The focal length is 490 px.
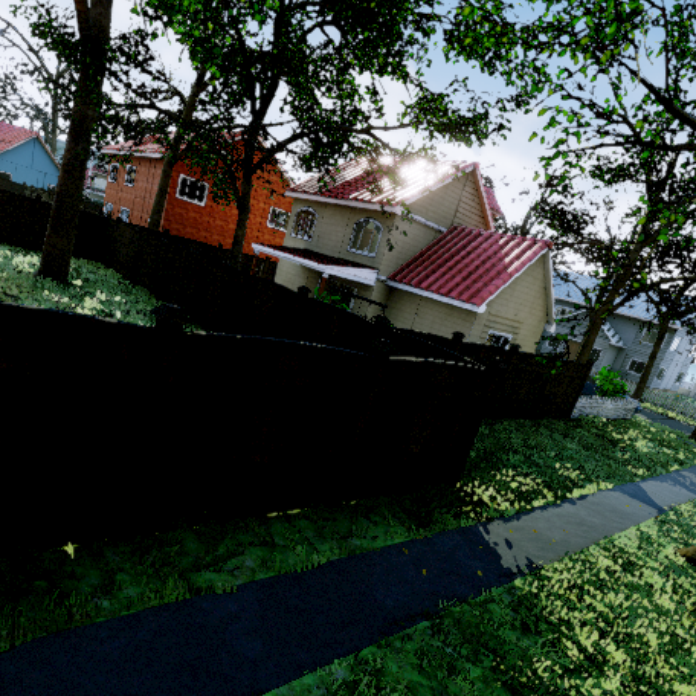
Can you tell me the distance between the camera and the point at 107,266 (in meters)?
24.8

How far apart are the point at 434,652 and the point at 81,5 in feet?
64.9

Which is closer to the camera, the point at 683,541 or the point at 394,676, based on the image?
the point at 394,676

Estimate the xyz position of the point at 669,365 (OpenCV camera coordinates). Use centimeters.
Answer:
(3102, 202, 4904)

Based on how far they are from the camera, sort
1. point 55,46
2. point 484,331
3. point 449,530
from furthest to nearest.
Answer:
point 484,331, point 55,46, point 449,530

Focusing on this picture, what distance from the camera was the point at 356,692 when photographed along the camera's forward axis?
407 cm

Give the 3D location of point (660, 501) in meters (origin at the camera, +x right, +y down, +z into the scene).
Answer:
(8.14, 4.08, 12.81)

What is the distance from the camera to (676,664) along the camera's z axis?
237 inches

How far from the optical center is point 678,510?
12380 mm

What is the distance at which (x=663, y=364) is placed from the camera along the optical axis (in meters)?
47.6

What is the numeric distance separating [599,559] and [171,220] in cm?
3107

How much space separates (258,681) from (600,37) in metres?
8.31

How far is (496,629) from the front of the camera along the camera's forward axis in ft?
18.2

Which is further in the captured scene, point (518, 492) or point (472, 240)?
point (472, 240)

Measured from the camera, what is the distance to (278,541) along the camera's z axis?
19.5ft

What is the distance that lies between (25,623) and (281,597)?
2.38 meters

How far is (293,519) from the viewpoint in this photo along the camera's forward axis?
6.52 metres

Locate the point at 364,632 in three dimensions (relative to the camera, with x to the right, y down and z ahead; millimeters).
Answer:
(164, 2983, 4811)

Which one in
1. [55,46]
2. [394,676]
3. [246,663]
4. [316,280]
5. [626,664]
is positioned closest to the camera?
[246,663]

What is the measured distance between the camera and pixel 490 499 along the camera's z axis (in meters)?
9.31

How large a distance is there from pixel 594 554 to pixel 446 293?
1403 cm

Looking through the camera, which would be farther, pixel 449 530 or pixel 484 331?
pixel 484 331

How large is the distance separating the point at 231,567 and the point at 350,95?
44.5 feet
